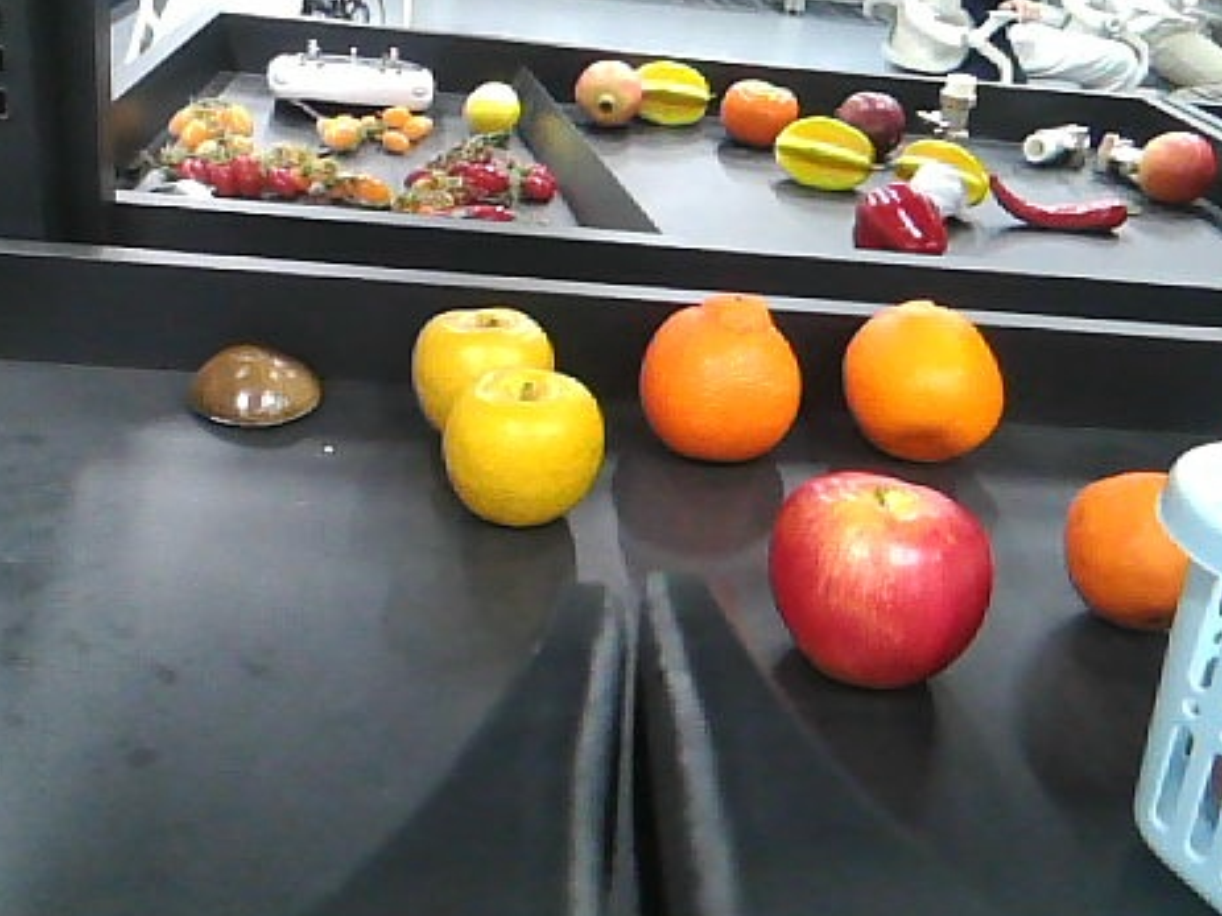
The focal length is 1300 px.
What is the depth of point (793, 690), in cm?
57.8
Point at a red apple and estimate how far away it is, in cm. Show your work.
Location: (877, 555)
Endpoints: (769, 555), (984, 609)
Apparent size = √((984 − 769)² + (609 − 555)²) = 222 px
True size ≈ 9.5 cm
Depth = focal length × true size / apparent size = 1300 × 9.5 / 222 = 55.6 cm
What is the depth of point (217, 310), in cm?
79.1
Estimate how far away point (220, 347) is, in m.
0.800
